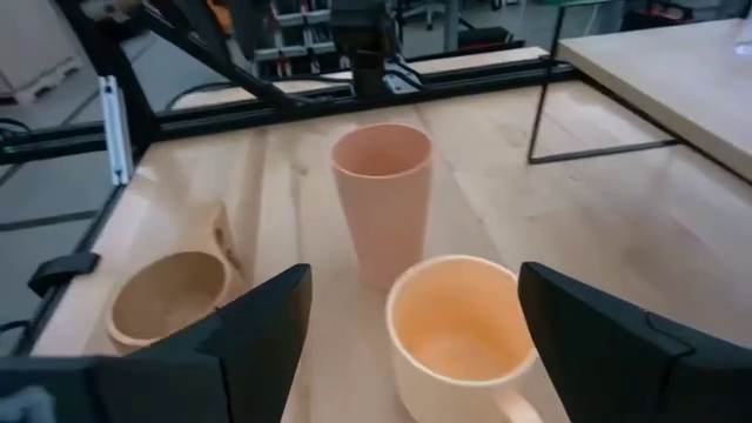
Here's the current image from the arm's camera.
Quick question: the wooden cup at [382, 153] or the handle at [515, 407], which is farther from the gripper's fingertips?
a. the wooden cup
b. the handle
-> a
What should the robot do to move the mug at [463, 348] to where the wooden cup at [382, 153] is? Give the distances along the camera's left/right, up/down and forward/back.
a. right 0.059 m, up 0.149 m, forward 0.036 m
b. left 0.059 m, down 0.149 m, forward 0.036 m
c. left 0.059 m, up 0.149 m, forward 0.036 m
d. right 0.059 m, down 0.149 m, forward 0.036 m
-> c
